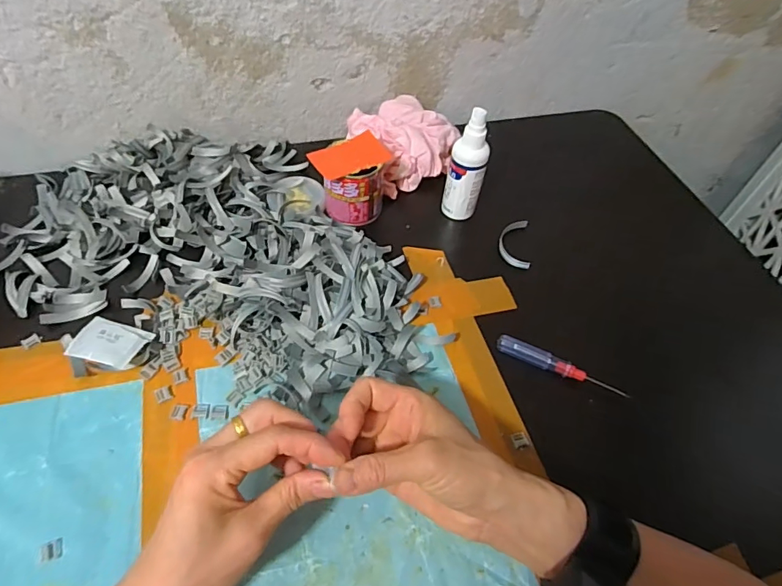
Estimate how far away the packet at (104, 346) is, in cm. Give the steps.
Edge pixels: (64, 353), (155, 334)
True span across the line of sight ≈ 8.2 cm
Apparent span = √((155 − 64)² + (353 − 334)²) = 93 px
Focal length ≈ 470 px
Distance from the camera = focal length × true span ÷ apparent span = 470 × 8.2 ÷ 93 = 41.4 cm
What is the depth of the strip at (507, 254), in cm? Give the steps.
Edge pixels: (517, 220), (519, 269)
True span across the line of sight ≈ 5.5 cm
Apparent span = √((519 − 517)² + (269 − 220)²) = 49 px
Distance from the camera = focal length × true span ÷ apparent span = 470 × 5.5 ÷ 49 = 52.8 cm
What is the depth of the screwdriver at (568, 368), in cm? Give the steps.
Edge pixels: (496, 340), (629, 396)
True span across the line of sight ≈ 13.2 cm
Apparent span = √((629 − 496)² + (396 − 340)²) = 144 px
Distance from the camera = focal length × true span ÷ apparent span = 470 × 13.2 ÷ 144 = 43.1 cm
